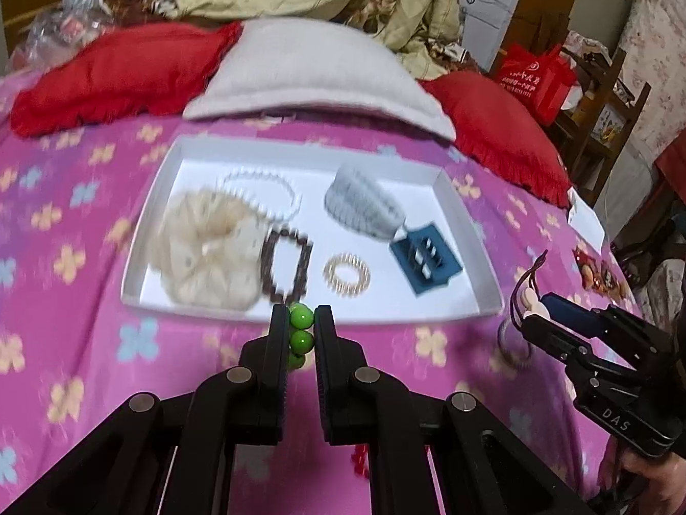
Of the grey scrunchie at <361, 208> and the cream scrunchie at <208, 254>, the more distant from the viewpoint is the grey scrunchie.
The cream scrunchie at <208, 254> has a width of 8.9 cm.
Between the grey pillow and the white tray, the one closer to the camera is the white tray.
